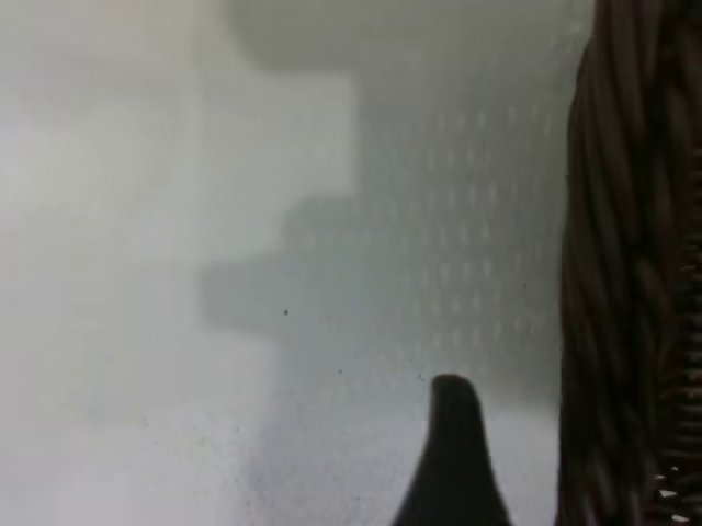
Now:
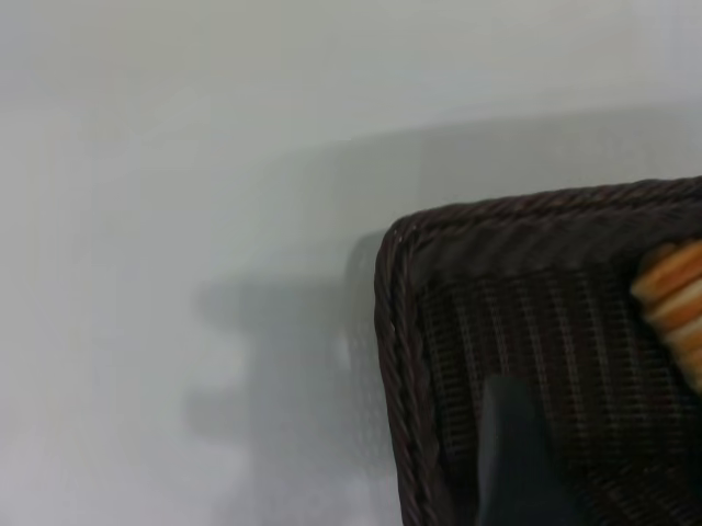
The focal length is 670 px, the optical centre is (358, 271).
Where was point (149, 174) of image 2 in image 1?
out of view
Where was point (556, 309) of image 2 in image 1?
out of view
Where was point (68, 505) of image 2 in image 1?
out of view
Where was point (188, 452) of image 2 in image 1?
[104, 334]
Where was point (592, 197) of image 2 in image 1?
out of view
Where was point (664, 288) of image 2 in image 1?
out of view
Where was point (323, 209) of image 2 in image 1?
out of view
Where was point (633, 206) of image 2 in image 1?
out of view
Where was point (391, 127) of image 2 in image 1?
out of view
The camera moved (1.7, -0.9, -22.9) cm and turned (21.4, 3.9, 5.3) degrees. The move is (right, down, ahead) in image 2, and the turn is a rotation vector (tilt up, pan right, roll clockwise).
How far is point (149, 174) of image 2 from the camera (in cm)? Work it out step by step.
In image 1: out of view, so can't triangulate
Depth ≈ 42.6 cm
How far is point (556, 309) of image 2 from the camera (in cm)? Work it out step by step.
In image 1: out of view, so can't triangulate
Depth ≈ 42.4 cm
